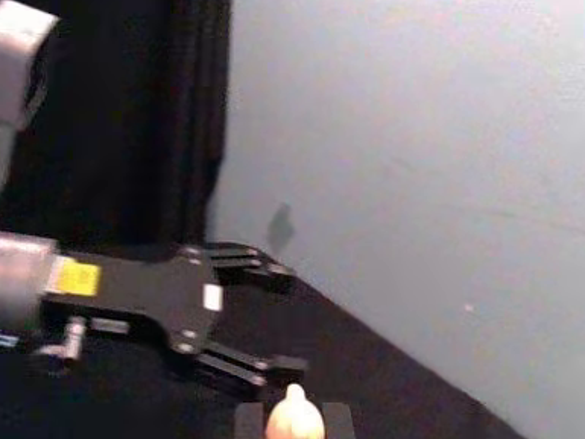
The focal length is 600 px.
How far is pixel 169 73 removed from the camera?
93.9cm

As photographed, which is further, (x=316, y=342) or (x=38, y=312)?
(x=316, y=342)

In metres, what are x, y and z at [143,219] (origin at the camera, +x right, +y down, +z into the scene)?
(-0.252, 0.000, 1.001)

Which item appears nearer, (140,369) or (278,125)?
(140,369)

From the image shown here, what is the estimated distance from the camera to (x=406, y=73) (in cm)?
61.0

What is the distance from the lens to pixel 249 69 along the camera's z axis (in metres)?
0.89

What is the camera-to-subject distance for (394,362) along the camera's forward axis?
0.59 m

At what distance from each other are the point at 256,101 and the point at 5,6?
0.64 meters

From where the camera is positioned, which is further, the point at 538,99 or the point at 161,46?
the point at 161,46

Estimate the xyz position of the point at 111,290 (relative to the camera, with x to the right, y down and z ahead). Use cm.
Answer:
(-10.1, 4.0, 32.9)

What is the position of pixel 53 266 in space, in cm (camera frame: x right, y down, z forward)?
(-13.4, 2.6, 32.8)

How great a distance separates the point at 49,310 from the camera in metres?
0.32

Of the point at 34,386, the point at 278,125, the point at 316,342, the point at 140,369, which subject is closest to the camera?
the point at 34,386

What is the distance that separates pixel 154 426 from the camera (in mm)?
435

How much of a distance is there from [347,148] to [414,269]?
0.17m

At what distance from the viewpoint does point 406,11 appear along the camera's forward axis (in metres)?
0.60

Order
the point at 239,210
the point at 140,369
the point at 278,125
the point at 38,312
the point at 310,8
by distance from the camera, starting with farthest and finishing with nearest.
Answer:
the point at 239,210
the point at 278,125
the point at 310,8
the point at 140,369
the point at 38,312

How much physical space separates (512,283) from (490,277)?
24 mm

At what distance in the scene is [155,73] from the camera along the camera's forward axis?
944 mm

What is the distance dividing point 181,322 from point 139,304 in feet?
0.09

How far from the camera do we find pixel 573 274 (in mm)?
463

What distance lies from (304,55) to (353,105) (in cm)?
12.5

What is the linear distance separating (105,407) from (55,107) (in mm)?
579
